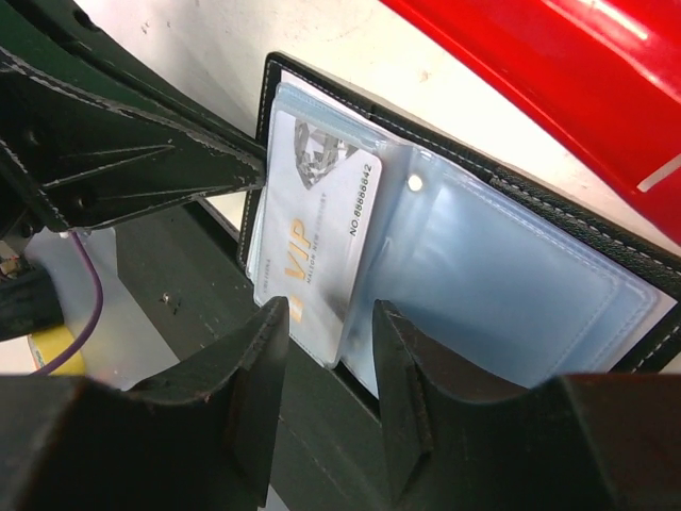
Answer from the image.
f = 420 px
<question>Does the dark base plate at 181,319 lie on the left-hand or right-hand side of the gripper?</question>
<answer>left</answer>
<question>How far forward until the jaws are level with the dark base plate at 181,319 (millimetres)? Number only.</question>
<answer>75</answer>
